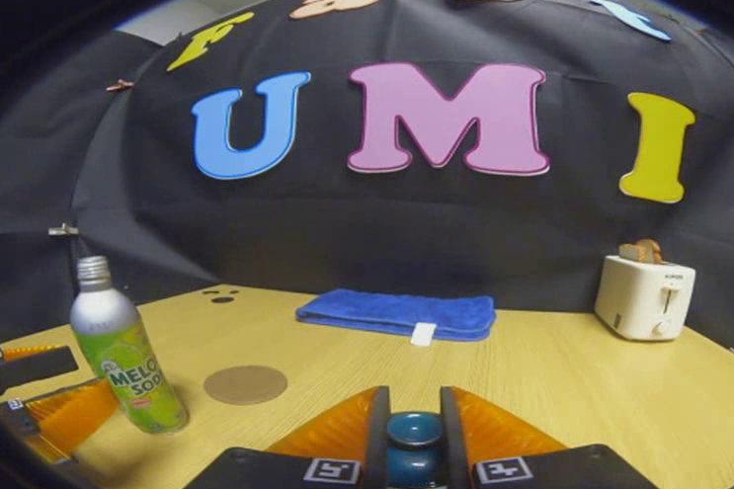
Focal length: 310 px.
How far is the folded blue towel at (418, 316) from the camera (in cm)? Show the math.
Actual size ≈ 37.2 cm
Opposite edges: (298, 310), (495, 320)
Apparent size = √((495 - 298)² + (320 - 310)²) = 197 px
Distance = focal length · actual size / apparent size = 310 · 37.2 / 197 = 58.5 cm
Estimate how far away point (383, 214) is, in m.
0.61
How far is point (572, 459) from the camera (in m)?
0.07
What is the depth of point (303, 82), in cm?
50.5
